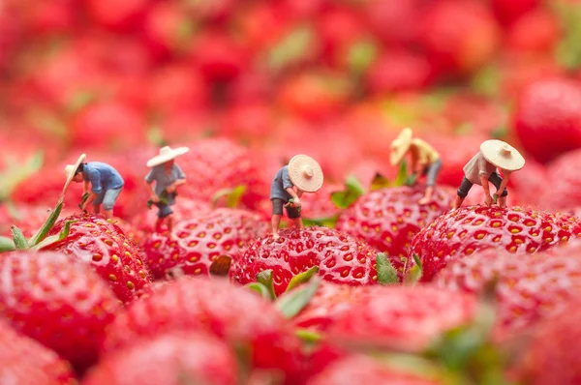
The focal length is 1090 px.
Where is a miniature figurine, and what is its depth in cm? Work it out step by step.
Position in the image: (165, 183)
Edge pixels: (159, 230), (168, 146)
Size in pixels = sqrt((168 - 159)^2 + (230 - 146)^2) = 84 px
Physical size ≈ 2.1 cm
Depth = focal length * physical size / size in pixels = 1090 * 2.1 / 84 = 27.2 cm
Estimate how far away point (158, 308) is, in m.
0.203
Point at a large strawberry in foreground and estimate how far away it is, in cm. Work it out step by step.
Position in the image: (212, 319)
Edge pixels: (127, 308), (297, 339)
Size in pixels = sqrt((297 - 127)^2 + (339 - 308)^2) = 173 px
Physical size ≈ 3.2 cm
Depth = focal length * physical size / size in pixels = 1090 * 3.2 / 173 = 20.2 cm
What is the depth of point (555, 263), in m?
0.209
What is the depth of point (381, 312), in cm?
19.5
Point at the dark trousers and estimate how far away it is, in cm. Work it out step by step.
Position in the image: (469, 185)
Edge pixels: (458, 189), (502, 181)
Size in pixels = sqrt((502 - 458)^2 + (189 - 181)^2) = 45 px
Physical size ≈ 1.0 cm
Depth = focal length * physical size / size in pixels = 1090 * 1.0 / 45 = 24.2 cm
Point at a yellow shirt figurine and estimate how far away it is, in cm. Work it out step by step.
Position in the image: (417, 160)
Edge pixels: (400, 133), (433, 192)
Size in pixels = sqrt((433 - 400)^2 + (192 - 133)^2) = 68 px
Physical size ≈ 1.7 cm
Depth = focal length * physical size / size in pixels = 1090 * 1.7 / 68 = 27.2 cm
